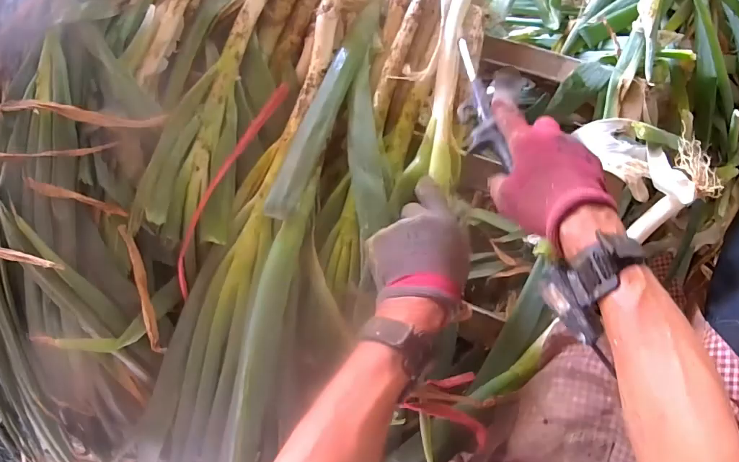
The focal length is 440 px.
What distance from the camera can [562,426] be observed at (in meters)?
0.362

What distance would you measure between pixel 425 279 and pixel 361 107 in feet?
0.676

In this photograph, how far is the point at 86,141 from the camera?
397 millimetres

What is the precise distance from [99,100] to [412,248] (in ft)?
1.213

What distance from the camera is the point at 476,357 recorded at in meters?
0.525

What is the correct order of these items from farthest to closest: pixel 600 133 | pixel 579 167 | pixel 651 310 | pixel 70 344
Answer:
1. pixel 600 133
2. pixel 70 344
3. pixel 579 167
4. pixel 651 310

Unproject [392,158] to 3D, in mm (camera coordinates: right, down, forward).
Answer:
(24, -78, 473)

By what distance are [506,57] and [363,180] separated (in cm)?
24.3

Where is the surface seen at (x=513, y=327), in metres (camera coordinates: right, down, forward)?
(0.159, 0.105, 0.462)

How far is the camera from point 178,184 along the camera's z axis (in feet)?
1.444

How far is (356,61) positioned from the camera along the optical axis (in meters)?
0.481

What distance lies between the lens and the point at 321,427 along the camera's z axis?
300 mm

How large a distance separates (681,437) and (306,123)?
0.434 metres

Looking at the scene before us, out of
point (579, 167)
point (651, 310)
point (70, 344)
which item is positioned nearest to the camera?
point (651, 310)

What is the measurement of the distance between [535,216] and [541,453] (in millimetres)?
227

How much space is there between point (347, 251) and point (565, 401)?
0.879ft

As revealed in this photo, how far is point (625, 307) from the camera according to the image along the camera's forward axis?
0.255m

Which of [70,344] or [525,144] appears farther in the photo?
[70,344]

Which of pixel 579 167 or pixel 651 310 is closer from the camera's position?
pixel 651 310

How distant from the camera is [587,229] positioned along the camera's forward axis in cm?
28.8

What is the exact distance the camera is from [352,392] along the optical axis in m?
0.318

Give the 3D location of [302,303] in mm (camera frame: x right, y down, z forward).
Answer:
(-70, 75, 455)

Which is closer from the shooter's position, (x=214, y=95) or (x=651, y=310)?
(x=651, y=310)
